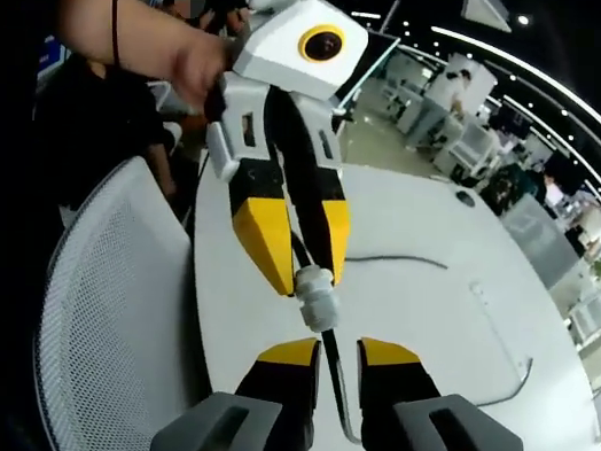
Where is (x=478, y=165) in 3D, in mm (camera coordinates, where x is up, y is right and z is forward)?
(726, 2124, 2282)

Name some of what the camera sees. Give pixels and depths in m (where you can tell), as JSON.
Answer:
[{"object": "gland", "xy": [318, 298], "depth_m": 0.111}, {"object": "cable", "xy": [340, 386]}]

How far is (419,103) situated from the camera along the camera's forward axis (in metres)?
3.479

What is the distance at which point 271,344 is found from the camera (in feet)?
0.934

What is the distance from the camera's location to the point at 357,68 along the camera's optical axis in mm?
510

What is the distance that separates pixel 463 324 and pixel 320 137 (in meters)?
0.477

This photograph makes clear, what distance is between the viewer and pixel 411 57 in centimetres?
392.1

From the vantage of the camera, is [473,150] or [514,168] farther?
[473,150]

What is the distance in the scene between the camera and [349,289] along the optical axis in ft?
1.251

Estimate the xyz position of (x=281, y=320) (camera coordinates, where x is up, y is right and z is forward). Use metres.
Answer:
(-0.129, -0.028, 0.314)

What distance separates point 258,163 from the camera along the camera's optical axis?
4.72 inches

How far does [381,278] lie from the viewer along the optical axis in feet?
1.371

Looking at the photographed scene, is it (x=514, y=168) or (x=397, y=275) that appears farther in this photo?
(x=514, y=168)

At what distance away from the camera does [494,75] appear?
3.145 m

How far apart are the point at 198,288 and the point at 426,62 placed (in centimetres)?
564.4

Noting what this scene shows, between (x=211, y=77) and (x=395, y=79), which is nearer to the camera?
(x=211, y=77)

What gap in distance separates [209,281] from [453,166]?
11.334 feet

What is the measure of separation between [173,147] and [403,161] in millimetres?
2887
